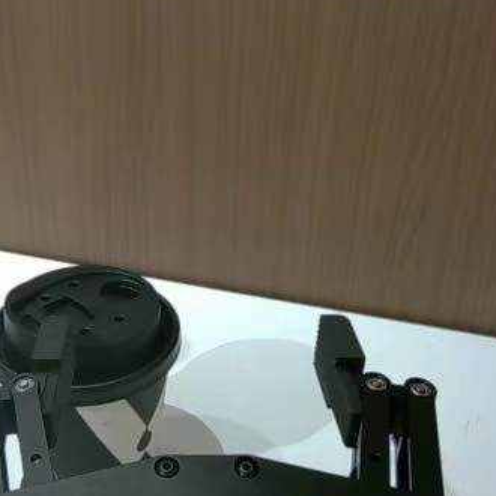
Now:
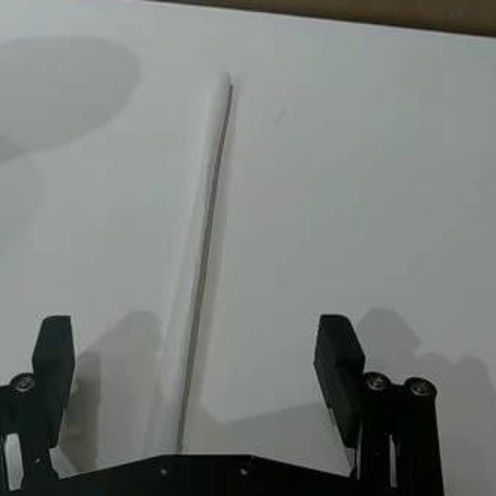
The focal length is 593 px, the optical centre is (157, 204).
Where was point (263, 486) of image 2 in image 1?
on the gripper
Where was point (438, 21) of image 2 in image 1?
out of view
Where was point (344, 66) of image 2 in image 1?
out of view
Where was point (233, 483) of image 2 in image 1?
on the gripper
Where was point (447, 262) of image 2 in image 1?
out of view
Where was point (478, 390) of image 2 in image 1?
out of view
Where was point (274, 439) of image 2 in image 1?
out of view
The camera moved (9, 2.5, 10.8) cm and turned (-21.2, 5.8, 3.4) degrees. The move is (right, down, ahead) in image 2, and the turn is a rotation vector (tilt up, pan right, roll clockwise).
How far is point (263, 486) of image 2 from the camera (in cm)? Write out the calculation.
Match in image 1: it moves with the camera, so can't triangulate
Estimated depth ~ 10.8 cm
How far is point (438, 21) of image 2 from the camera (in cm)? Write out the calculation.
Match in image 1: out of view, so can't triangulate
Estimated depth ~ 33.3 cm
